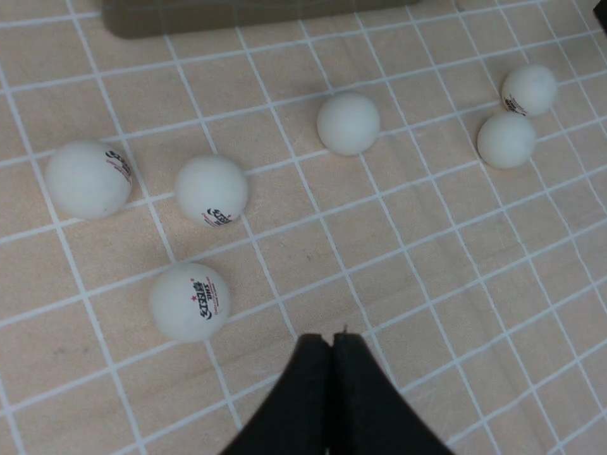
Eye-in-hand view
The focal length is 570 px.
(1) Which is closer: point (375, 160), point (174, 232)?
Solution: point (174, 232)
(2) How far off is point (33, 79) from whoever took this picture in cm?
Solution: 32
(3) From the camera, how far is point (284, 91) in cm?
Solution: 38
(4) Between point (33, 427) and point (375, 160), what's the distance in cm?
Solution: 26
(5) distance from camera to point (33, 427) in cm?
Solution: 27
